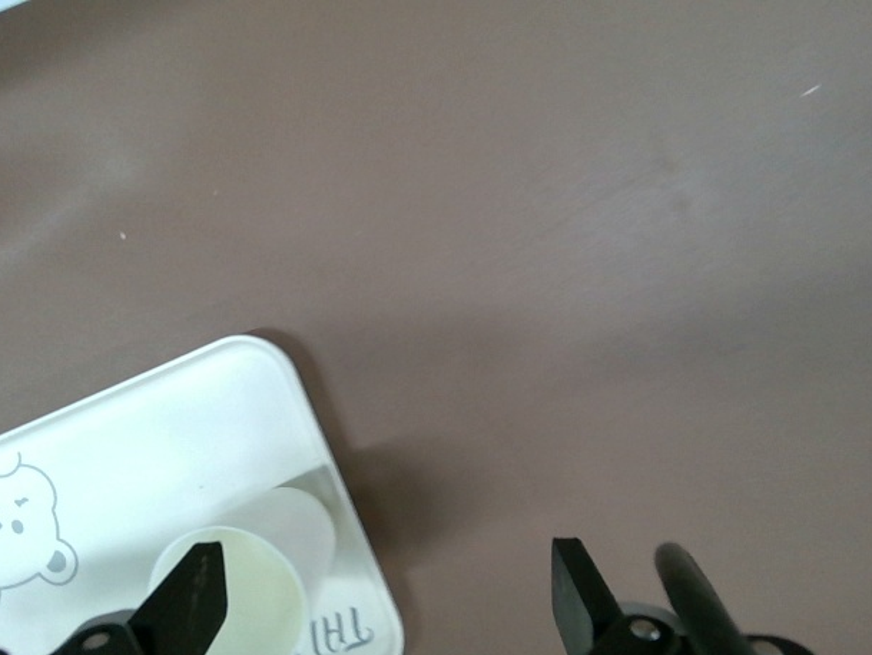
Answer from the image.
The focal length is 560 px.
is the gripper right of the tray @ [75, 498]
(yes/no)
yes
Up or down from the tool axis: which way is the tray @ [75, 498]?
down
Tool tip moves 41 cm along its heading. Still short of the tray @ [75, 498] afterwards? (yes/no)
no
